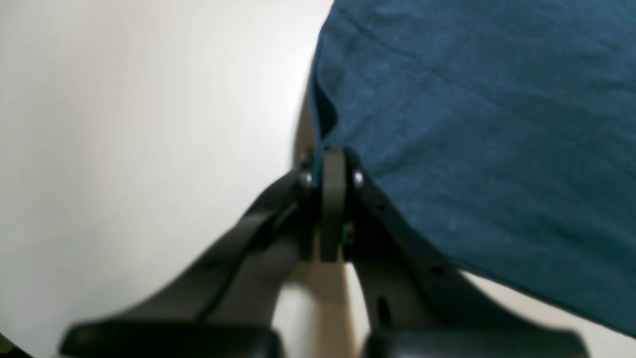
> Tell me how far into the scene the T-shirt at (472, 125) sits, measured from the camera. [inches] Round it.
6 in
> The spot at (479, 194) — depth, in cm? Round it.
15 cm
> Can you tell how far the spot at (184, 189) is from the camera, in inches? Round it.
5 in
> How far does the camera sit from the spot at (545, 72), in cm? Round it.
17 cm
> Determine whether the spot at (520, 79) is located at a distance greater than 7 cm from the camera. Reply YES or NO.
YES
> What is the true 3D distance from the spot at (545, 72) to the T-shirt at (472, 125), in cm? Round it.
6 cm
